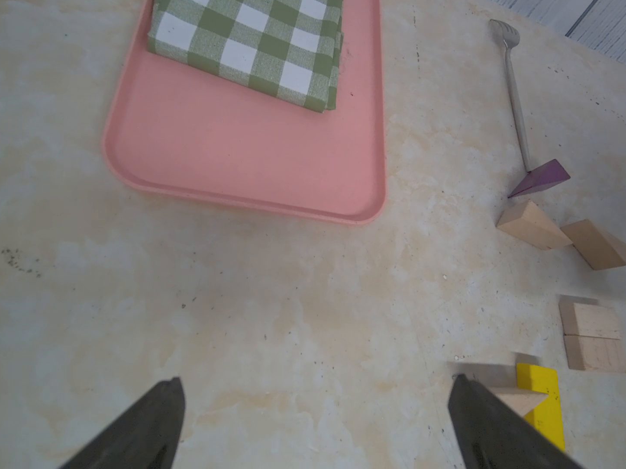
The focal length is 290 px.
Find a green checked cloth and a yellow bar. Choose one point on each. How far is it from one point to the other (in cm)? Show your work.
Green checked cloth: at (248, 8), depth ≈ 25.9 cm
Yellow bar: at (540, 379), depth ≈ 24.3 cm
Offset across the image ≈ 38.9 cm
Depth offset = 25.9 − 24.3 = 1.6 cm
Distance = √(offset across the image² + depth offset²) = √(38.9² + 1.6²) = 38.9 cm
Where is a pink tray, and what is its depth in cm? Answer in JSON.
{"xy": [199, 138], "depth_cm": 22.9}
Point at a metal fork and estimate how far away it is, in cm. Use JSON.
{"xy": [505, 31], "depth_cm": 39.1}
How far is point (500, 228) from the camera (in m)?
0.30
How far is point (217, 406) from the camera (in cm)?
18.6
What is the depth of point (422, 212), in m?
0.28
